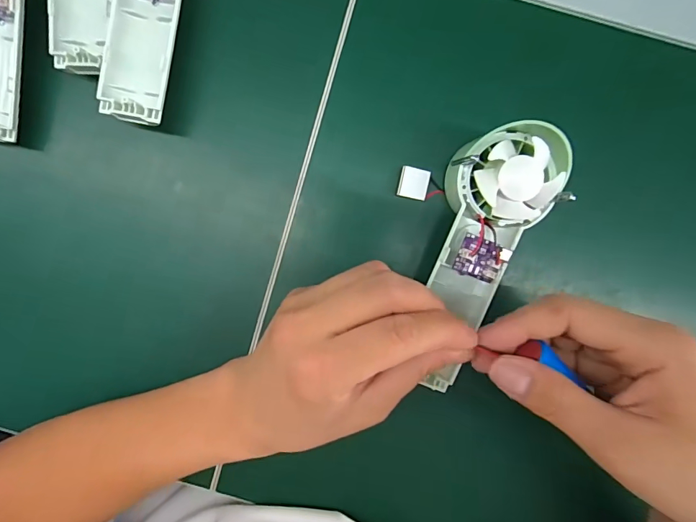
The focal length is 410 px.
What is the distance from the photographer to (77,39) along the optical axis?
0.262 meters

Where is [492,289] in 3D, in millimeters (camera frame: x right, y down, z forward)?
(92, 17, 270)

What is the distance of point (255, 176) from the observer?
0.287 m

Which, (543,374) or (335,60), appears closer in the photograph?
(543,374)

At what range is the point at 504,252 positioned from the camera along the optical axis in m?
0.268

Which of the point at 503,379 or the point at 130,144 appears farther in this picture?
the point at 130,144

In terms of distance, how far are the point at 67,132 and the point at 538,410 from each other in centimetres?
34.1

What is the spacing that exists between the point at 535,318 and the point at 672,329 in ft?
0.170

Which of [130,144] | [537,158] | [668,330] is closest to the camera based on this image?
[668,330]

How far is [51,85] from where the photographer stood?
277 millimetres

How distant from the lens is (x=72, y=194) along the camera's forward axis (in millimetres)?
289

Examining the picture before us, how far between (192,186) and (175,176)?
14 millimetres

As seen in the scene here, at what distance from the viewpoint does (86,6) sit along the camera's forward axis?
261 millimetres

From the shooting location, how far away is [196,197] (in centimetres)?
28.6

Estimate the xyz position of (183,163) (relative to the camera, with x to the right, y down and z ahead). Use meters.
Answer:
(-0.117, -0.070, 0.286)

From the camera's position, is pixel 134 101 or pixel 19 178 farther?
pixel 19 178

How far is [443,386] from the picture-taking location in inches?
11.07

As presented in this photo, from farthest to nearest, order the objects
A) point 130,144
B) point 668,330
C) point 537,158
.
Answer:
point 130,144 → point 537,158 → point 668,330

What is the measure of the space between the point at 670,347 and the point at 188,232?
27.6cm

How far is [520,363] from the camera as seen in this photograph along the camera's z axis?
0.198m

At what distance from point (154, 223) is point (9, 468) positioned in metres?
0.176

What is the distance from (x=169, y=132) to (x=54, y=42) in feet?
0.291

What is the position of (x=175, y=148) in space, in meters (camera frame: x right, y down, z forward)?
(-0.123, -0.080, 0.285)
